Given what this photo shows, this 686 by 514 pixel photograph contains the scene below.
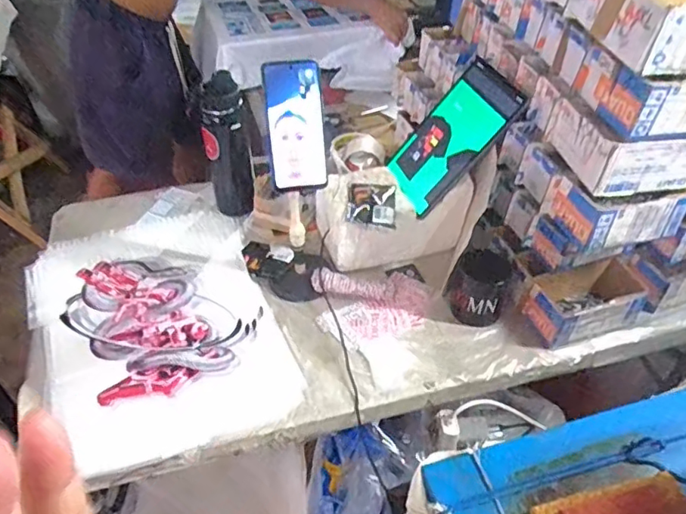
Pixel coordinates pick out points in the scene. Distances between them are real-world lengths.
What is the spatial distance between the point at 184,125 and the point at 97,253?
0.92 m

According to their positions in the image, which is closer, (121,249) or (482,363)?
(482,363)

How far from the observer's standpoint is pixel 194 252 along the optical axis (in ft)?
3.42

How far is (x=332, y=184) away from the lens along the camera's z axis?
98.1cm

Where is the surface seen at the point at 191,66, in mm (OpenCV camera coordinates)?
(-497, -625, 1843)

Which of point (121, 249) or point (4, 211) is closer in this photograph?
point (121, 249)

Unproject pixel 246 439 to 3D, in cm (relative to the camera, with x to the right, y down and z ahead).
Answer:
(-13.2, 24.9, 76.6)

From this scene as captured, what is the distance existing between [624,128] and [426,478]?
0.49 meters

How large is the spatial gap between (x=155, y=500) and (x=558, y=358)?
1061 millimetres

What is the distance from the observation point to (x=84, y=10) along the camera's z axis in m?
1.49

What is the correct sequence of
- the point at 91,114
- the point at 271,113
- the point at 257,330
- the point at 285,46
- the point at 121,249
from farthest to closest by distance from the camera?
the point at 91,114 → the point at 285,46 → the point at 121,249 → the point at 257,330 → the point at 271,113

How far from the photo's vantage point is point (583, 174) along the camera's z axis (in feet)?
2.47

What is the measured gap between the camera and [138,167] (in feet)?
6.39

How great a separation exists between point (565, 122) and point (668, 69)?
164 millimetres

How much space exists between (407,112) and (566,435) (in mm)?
837

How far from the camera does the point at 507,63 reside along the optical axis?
95.1cm

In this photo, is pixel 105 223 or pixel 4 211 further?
pixel 4 211

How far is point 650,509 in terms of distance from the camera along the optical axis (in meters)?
0.48

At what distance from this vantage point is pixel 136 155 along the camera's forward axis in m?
1.90

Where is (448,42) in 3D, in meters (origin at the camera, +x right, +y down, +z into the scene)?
(0.210, -0.429, 1.122)

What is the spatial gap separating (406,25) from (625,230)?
1.05 m

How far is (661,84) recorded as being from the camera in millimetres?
651

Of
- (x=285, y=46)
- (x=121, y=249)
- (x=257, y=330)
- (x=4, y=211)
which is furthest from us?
(x=4, y=211)
